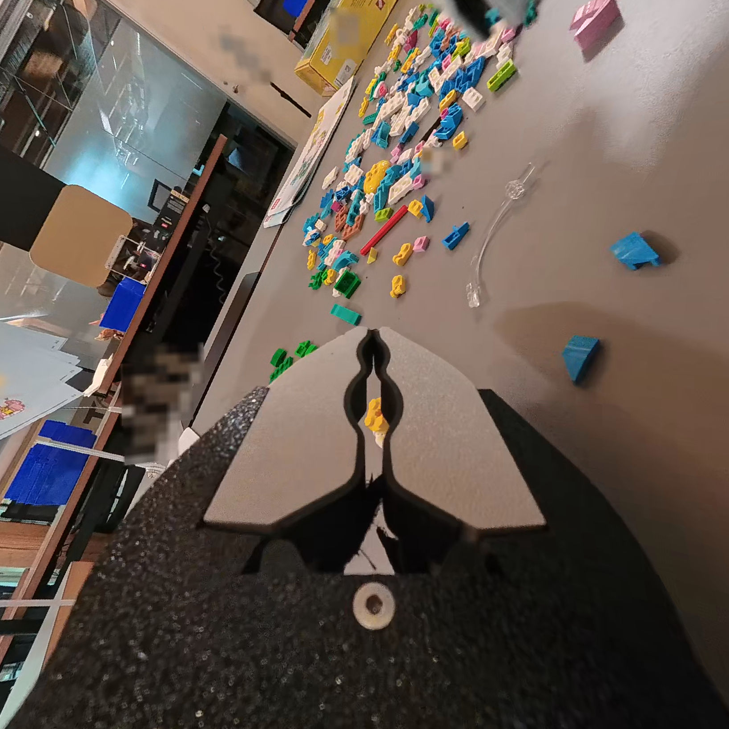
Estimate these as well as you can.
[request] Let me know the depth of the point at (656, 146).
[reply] 0.118 meters.
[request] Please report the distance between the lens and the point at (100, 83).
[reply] 3.058 meters.
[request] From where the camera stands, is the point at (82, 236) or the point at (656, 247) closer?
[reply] The point at (656, 247).
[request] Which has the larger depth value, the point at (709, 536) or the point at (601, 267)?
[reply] The point at (601, 267).
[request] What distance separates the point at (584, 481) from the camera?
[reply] 0.071 meters.
